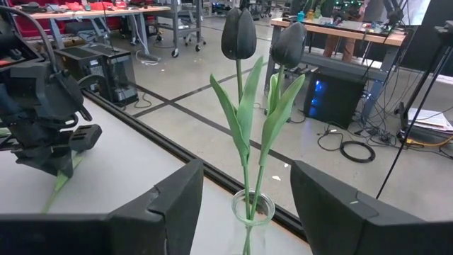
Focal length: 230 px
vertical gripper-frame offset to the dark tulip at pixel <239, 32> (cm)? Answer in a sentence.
The TCP, moving up or down in the tool frame to center on the dark tulip at pixel <239, 32>, needs to go 6.4cm up.
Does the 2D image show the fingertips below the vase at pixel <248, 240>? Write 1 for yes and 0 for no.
0.
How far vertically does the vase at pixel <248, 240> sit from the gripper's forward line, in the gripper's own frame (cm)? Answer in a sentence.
Viewed through the wrist-mounted camera, the vase at pixel <248, 240> is displaced vertically from the gripper's boresight by 15.2cm down.
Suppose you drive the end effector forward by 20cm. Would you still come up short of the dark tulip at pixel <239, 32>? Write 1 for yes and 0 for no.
0
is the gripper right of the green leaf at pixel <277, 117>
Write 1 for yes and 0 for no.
0
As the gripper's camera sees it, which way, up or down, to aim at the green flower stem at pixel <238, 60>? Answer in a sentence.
For the fingers to point right at the green flower stem at pixel <238, 60>, the wrist-cam view says move up.
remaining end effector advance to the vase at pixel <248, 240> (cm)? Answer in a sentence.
The remaining forward travel before the fingers are even with the vase at pixel <248, 240> is 10.0cm.
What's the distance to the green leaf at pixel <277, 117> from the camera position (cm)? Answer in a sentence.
The camera is separated from the green leaf at pixel <277, 117> by 23.9cm.
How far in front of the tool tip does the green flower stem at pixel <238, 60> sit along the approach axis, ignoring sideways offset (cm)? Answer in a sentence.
The fingertips would draw level with the green flower stem at pixel <238, 60> after a forward move of 13.5cm.
